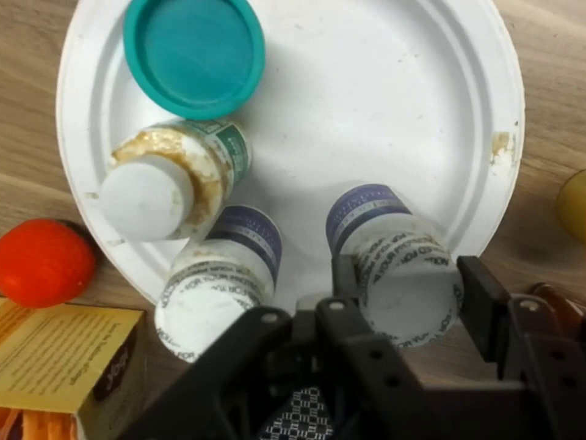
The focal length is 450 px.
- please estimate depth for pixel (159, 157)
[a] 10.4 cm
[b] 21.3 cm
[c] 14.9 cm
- [c] 14.9 cm
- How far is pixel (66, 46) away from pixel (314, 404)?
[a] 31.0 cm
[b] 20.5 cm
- [b] 20.5 cm
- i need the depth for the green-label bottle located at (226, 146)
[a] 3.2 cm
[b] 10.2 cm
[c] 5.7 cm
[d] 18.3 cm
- [d] 18.3 cm
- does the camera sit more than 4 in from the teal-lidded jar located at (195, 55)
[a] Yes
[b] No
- [a] Yes
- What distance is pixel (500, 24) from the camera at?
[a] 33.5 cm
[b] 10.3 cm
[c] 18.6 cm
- [c] 18.6 cm
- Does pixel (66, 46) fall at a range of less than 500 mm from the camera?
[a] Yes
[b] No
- [a] Yes
